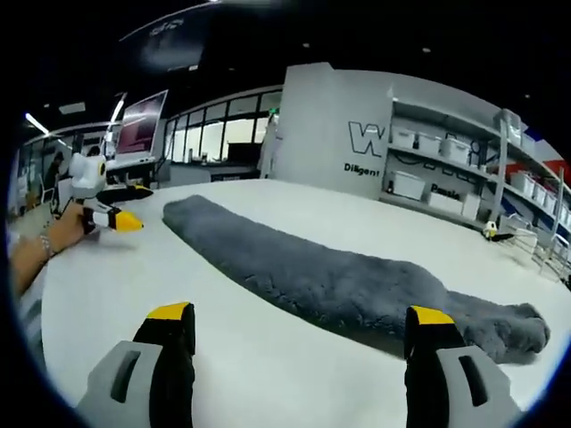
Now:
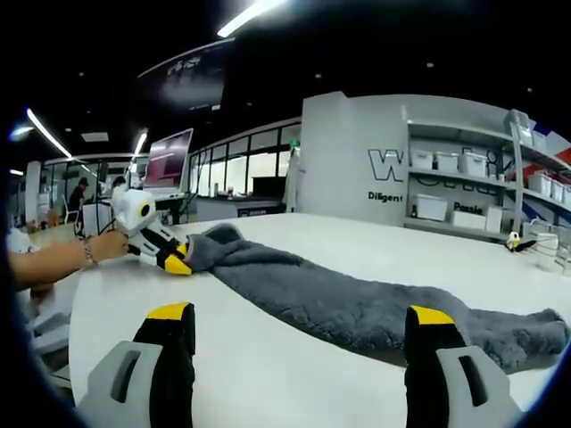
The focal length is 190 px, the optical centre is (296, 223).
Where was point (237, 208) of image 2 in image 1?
[211, 173]
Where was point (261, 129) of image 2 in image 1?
[241, 95]
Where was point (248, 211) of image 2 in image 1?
[221, 177]
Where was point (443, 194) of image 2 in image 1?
[422, 175]
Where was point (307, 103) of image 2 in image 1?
[290, 71]
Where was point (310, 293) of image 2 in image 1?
[277, 261]
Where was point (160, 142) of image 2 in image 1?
[133, 106]
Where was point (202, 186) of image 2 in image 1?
[176, 152]
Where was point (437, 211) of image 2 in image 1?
[414, 190]
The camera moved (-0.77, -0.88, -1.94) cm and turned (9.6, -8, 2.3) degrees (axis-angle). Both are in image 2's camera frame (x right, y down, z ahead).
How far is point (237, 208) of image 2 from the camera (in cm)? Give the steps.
In image 1: (211, 173)
Lens distortion: too large to triangulate
Estimated depth ≈ 242.0 cm
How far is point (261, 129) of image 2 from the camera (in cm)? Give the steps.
In image 1: (241, 95)
Lens distortion: too large to triangulate
Estimated depth ≈ 434.5 cm
